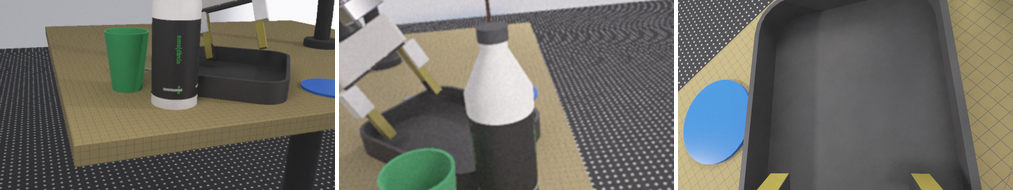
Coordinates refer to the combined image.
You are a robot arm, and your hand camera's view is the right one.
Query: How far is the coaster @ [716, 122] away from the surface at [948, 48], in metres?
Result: roughly 0.259 metres
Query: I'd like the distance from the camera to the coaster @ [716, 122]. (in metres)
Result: 0.260 metres from the camera.
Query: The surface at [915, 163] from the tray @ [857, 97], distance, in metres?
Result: It comes to 0.079 metres.
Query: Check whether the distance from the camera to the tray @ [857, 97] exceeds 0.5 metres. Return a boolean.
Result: False
